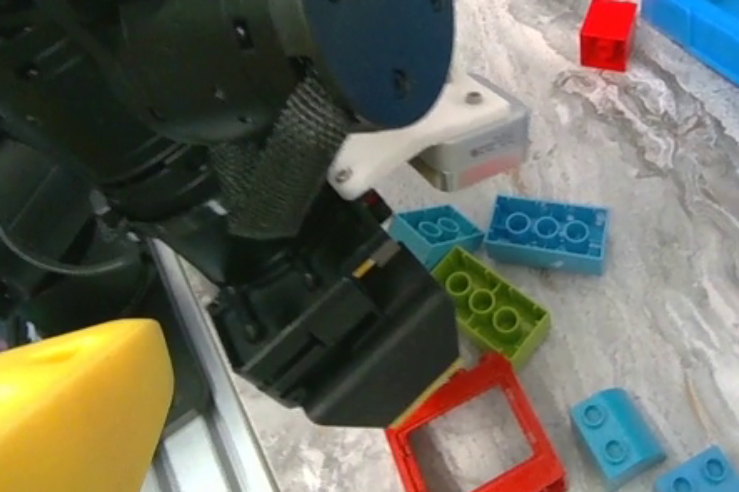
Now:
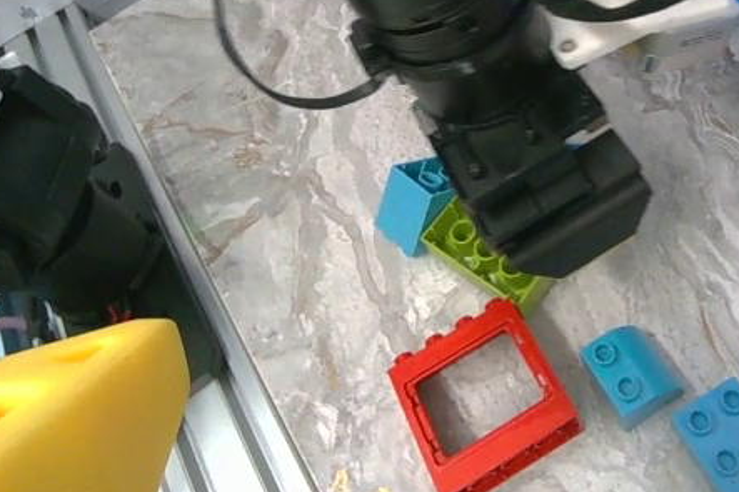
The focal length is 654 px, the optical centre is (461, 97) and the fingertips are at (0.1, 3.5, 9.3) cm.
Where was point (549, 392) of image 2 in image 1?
[539, 450]
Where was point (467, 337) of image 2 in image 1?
[459, 389]
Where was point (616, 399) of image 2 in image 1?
[603, 461]
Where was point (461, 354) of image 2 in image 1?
[451, 406]
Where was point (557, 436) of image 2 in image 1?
out of view
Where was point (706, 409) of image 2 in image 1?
[689, 476]
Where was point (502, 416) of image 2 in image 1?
[488, 471]
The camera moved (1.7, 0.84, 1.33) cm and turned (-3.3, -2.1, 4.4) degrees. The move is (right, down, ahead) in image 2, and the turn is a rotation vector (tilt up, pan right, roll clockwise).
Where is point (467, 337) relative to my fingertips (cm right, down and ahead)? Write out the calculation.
Match in image 1: (459, 389)
Lens distortion: small
Corrected for the turn = (459, 389) rotated by (3.3, 2.1, -4.4) degrees = (503, 344)
Parallax in x = 503 - 467 = 36 px
Pixels from centre = 503 - 461 = 42 px
Depth = (focal length * move right - pixels from centre * move ahead) / parallax = (654 * 1.7 - 42 * 1.33) / 36 = (1111.8 - 55.86) / 36 = 1055.94 / 36 = 29.3 cm
Right of the camera = (x - centre x) * depth / focal length = (467 - 461) * 29.3 / 654 = 0.3 cm
Down from the camera = (y - centre y) * depth / focal length = (337 - 97) * 29.3 / 654 = 10.8 cm
From the fingertips = (right, down, depth) - fingertips = (0.3, 10.8, 29.3) - (0.1, 3.5, 9.3) = (0.2, 7.3, 20.0) cm
Between the fingers? no
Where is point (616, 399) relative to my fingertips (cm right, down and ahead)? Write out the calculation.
Match in image 1: (603, 461)
Lens distortion: small
Corrected for the turn = (603, 461) rotated by (3.3, 2.1, -4.4) degrees = (649, 404)
Parallax in x = 649 - 616 = 33 px
Pixels from centre = 649 - 461 = 188 px
Depth = (focal length * move right - pixels from centre * move ahead) / parallax = (654 * 1.7 - 188 * 1.33) / 33 = (1111.8 - 250.04) / 33 = 861.76 / 33 = 26.1 cm
Right of the camera ≈ 6.3 cm
Down from the camera ≈ 12.2 cm
From the fingertips = (right, down, depth) - fingertips = (6.3, 12.2, 26.1) - (0.1, 3.5, 9.3) = (6.2, 8.7, 16.8) cm
Between the fingers? no
